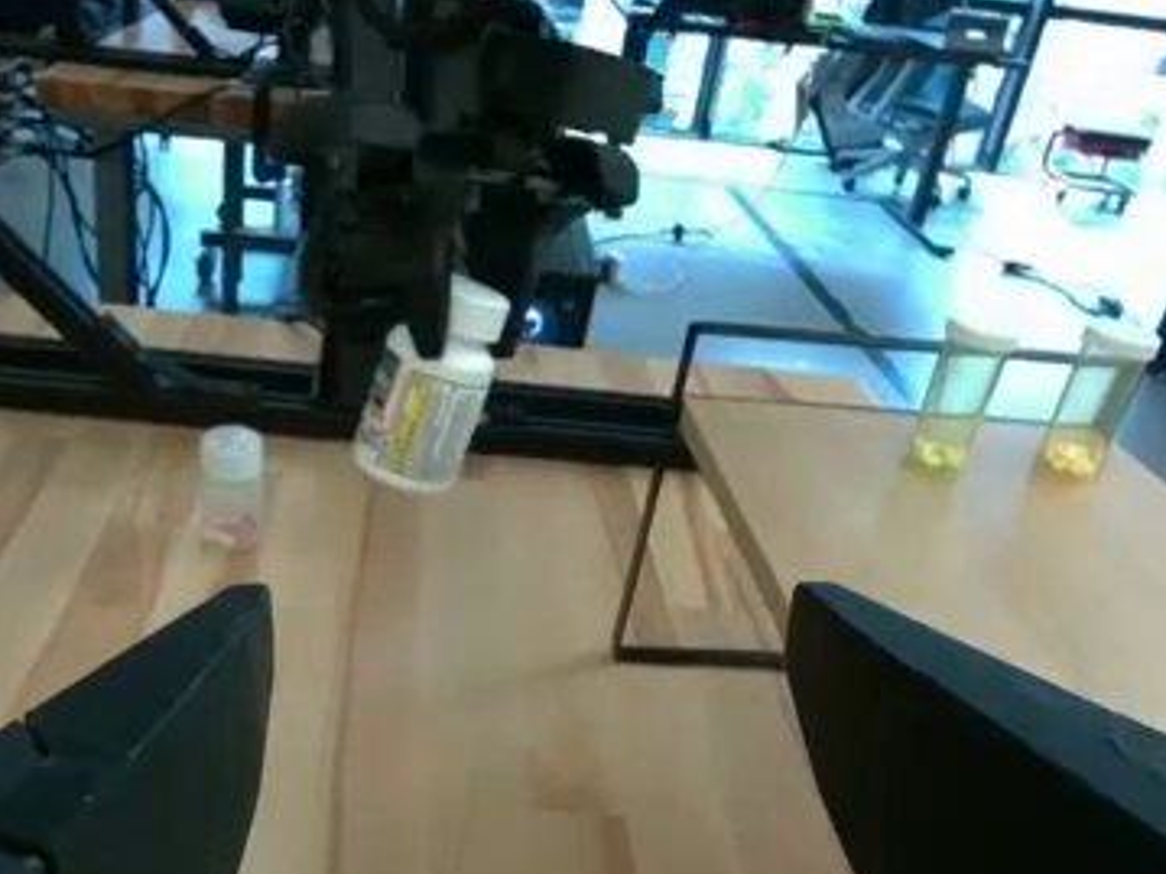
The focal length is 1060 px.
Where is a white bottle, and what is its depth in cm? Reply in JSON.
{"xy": [423, 404], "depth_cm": 46.0}
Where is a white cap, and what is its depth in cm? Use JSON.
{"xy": [475, 300], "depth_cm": 46.0}
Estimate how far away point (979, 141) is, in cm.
462.0
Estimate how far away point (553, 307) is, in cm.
207.9
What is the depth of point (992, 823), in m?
0.077
